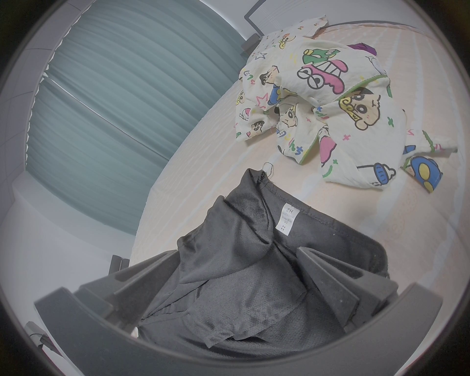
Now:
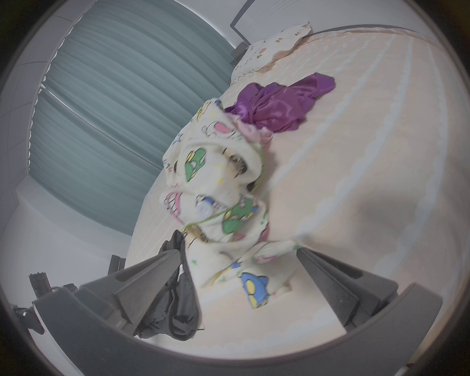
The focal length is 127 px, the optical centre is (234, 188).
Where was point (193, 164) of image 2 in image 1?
[316, 56]
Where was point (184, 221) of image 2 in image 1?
[349, 82]
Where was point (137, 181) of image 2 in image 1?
[143, 174]
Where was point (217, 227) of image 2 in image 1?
[385, 91]
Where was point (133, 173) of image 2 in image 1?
[139, 165]
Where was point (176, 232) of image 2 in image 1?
[250, 172]
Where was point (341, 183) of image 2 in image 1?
out of view
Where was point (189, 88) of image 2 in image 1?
[201, 76]
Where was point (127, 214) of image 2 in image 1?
[130, 212]
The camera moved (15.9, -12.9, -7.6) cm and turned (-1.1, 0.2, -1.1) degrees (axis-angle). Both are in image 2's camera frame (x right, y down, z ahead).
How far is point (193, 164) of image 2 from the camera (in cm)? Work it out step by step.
Same point in image 1: (316, 56)
Lens distortion: too large to triangulate
Depth by eye ≈ 16.5 cm
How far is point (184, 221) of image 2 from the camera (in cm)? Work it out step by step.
Same point in image 1: (349, 82)
Lens distortion: too large to triangulate
Depth by eye ≈ 13.9 cm
